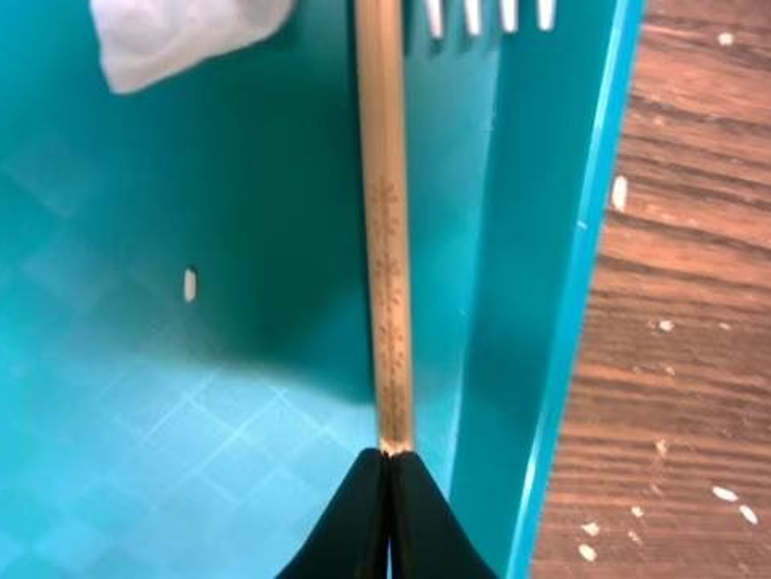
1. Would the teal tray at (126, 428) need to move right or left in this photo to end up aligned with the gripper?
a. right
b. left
a.
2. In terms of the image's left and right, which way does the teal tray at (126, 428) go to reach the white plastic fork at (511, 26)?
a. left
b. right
b.
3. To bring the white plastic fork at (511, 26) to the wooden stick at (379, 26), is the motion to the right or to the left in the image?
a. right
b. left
b.
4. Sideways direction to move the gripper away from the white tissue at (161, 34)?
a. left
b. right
b.
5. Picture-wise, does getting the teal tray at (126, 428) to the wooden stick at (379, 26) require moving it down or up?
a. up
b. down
a.
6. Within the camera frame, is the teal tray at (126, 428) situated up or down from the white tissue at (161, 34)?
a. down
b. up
a.
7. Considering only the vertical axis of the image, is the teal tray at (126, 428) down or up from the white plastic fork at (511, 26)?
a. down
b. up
a.
